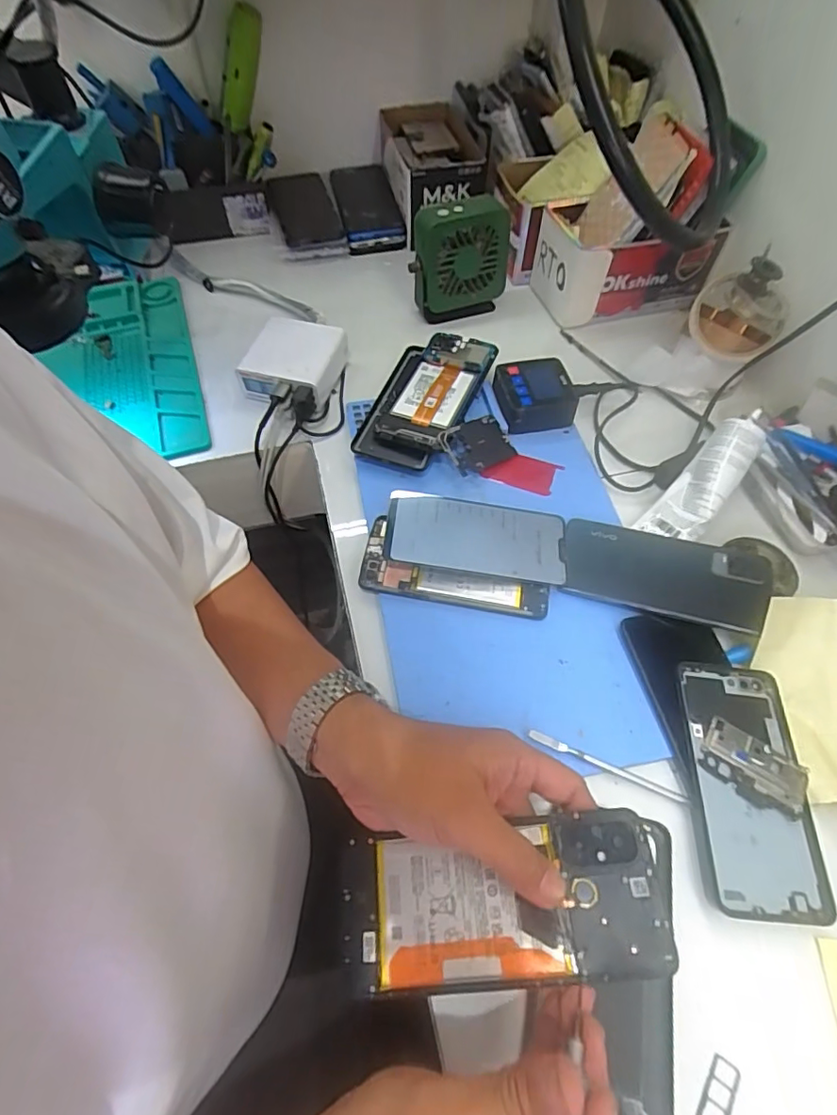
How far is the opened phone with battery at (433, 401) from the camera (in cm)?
52.2
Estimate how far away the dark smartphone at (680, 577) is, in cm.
42.6
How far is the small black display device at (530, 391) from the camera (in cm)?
52.8
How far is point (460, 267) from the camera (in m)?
0.556
